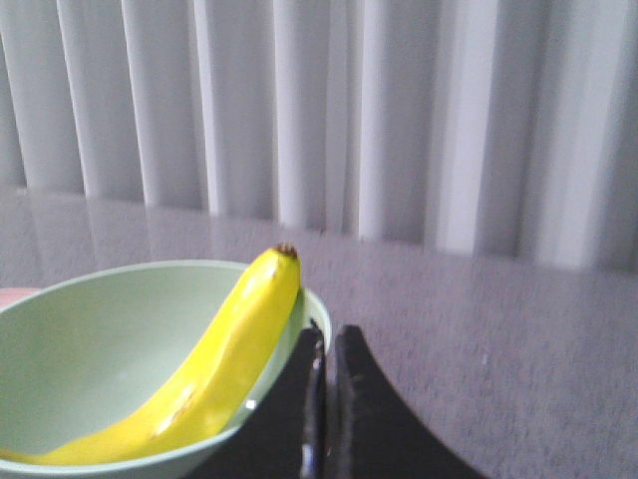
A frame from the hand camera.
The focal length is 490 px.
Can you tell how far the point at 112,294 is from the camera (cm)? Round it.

34 cm.

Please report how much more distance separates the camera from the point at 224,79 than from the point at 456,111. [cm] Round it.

11 cm.

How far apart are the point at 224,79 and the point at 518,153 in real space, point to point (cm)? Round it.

42 cm.

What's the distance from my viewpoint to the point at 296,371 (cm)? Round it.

9 cm.

